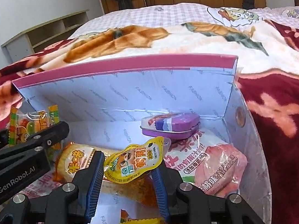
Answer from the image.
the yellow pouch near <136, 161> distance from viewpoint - 10.3 cm
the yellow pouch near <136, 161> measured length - 4.3 cm
